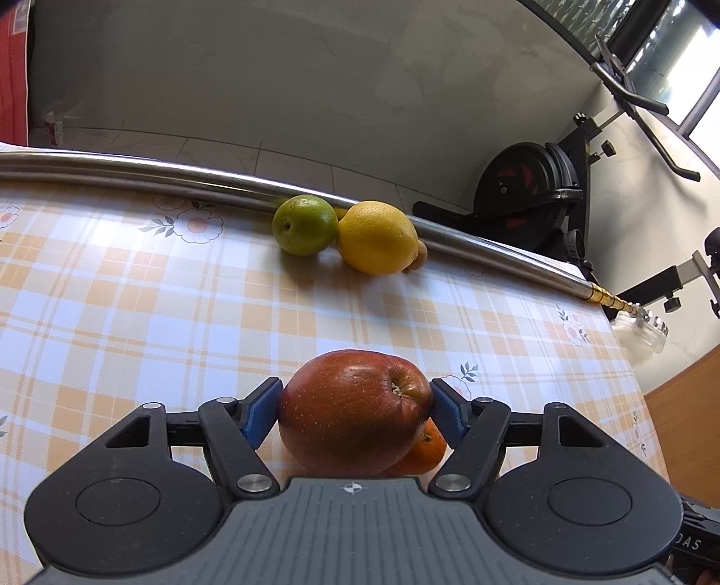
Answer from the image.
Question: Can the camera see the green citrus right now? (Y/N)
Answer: Y

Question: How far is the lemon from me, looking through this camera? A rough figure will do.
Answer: Depth: 24 centimetres.

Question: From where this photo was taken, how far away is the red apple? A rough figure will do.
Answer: Roughly 11 centimetres.

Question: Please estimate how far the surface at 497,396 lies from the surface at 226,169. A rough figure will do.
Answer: That's roughly 113 centimetres.

